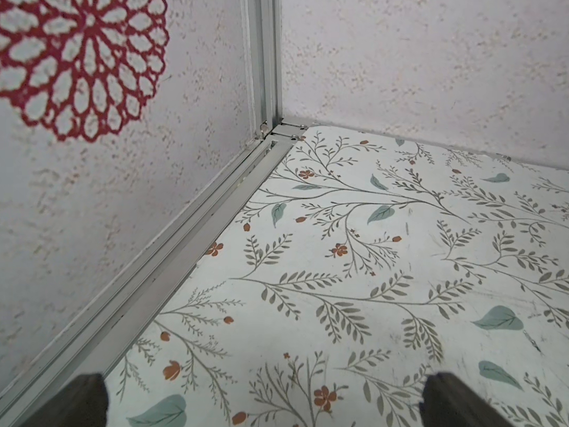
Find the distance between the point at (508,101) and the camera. about 380 mm
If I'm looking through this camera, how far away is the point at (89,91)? about 261 mm
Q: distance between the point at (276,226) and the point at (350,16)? about 257 mm
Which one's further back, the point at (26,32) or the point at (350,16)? the point at (350,16)
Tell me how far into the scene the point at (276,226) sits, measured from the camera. about 319 mm
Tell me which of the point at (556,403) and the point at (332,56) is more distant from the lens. the point at (332,56)
